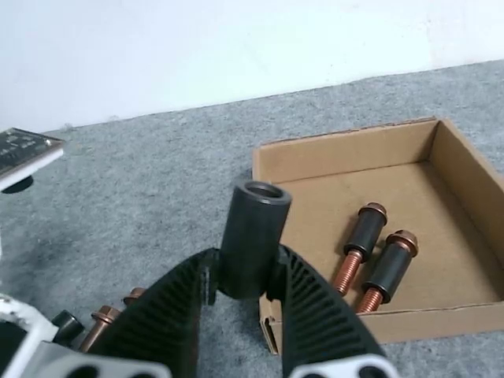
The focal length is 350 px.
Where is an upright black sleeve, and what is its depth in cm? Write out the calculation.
Position in the image: (252, 232)
Opposite edges: (235, 299), (265, 183)
Apparent span = √((265 - 235)² + (299 - 183)²) = 120 px
True span ≈ 4.1 cm
Depth = focal length × true span / apparent span = 350 × 4.1 / 120 = 12.0 cm
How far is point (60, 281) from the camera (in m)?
0.273
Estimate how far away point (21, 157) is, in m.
0.164
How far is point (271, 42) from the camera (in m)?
0.419
